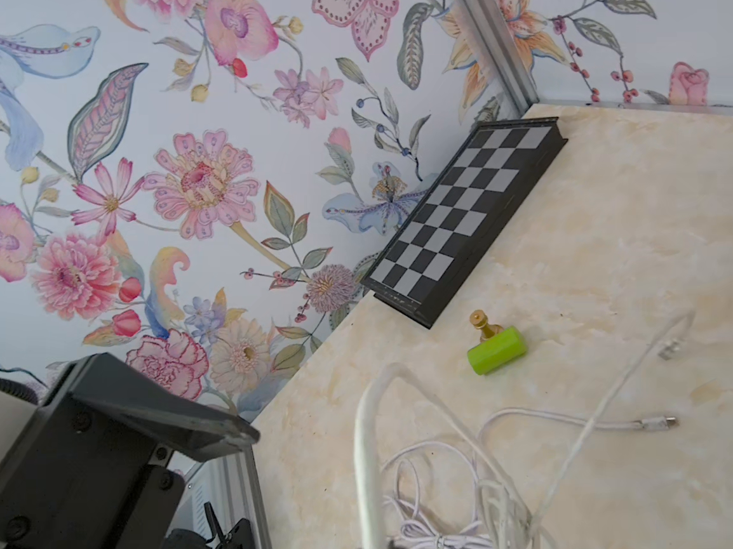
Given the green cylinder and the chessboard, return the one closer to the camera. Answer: The green cylinder
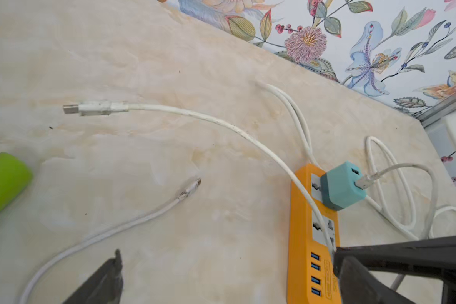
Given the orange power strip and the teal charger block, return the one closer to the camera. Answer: The orange power strip
